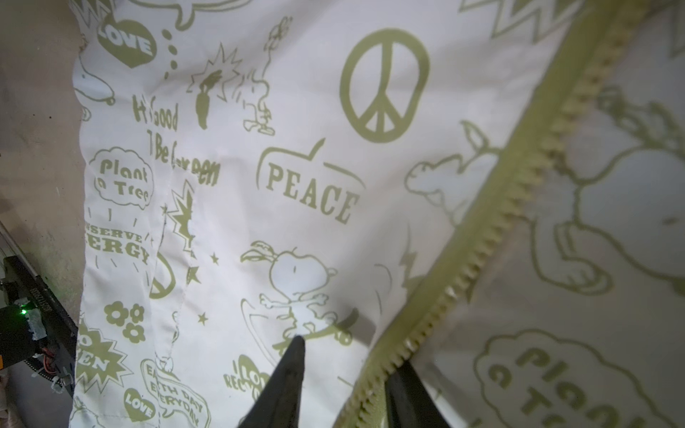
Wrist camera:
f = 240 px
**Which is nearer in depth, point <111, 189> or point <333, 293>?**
Point <333, 293>.

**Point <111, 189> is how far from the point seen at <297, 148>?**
14.6 cm.

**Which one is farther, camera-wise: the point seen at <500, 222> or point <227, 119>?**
Point <227, 119>.

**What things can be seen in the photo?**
Printed white fabric, a green ridged strip, dark gripper fingers, a brownish surface, electronics with a green light

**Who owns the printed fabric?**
Can't tell from the photo

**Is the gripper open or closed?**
Open, with a gap between its fingers

